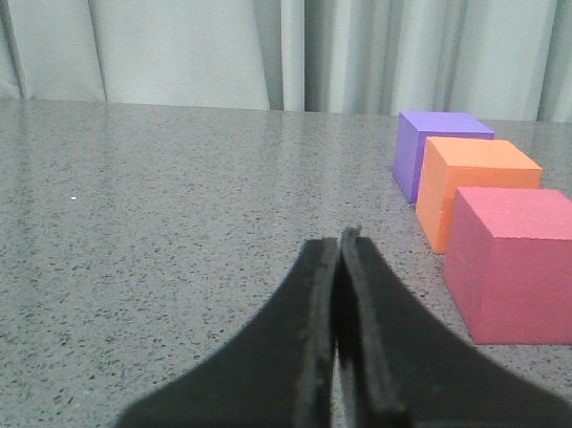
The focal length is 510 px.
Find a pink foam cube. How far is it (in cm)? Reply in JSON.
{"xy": [530, 260], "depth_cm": 23.8}
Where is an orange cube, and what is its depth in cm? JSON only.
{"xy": [456, 163], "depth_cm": 31.6}
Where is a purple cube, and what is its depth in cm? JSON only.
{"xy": [416, 124], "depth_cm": 40.6}
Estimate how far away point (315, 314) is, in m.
0.083
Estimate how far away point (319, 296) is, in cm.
9.0
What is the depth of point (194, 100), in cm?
64.3
